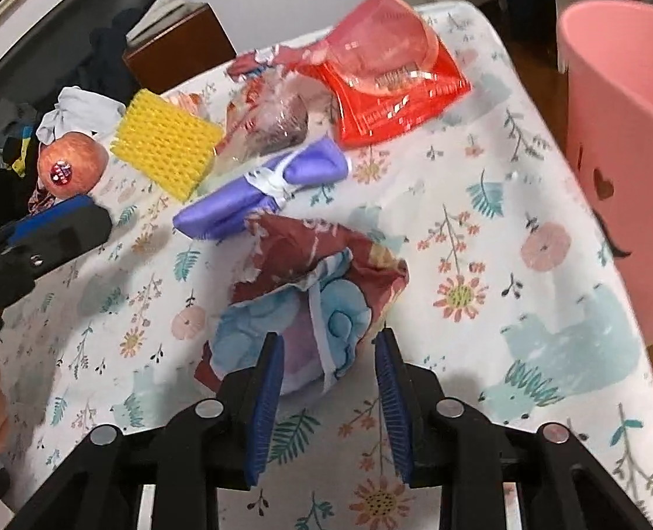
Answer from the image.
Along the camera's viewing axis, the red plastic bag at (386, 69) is 19.8 centimeters out.
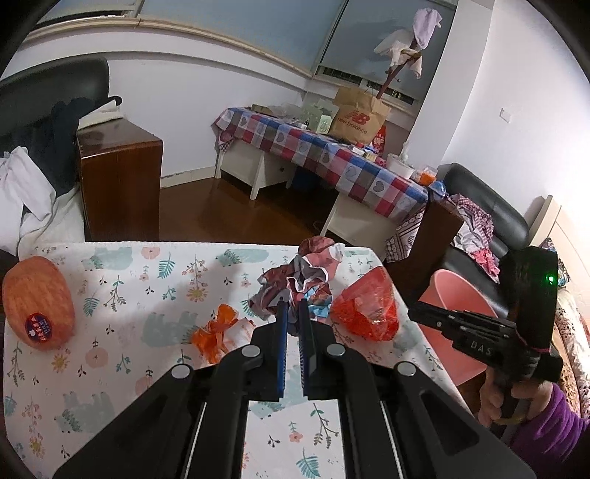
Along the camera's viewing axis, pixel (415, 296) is 102.1 centimeters out.
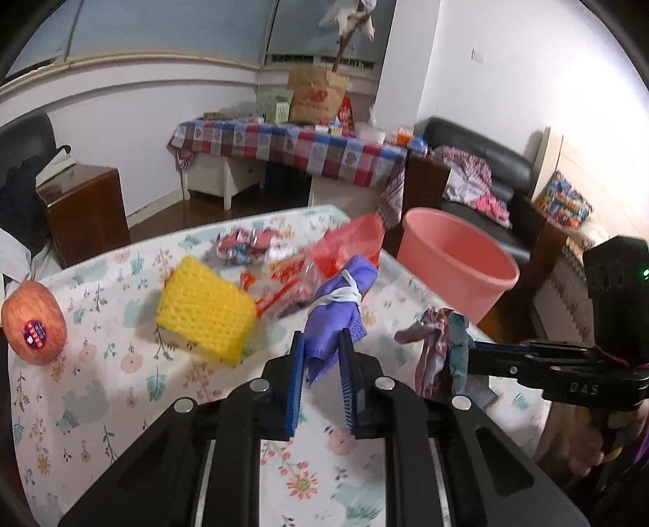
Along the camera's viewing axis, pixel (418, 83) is 113.4 centimeters out.
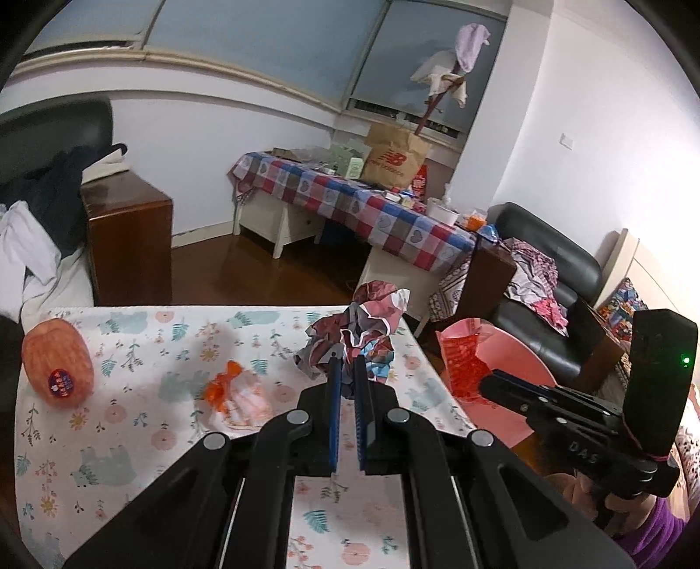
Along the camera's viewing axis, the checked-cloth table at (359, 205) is 113.0 centimeters out.
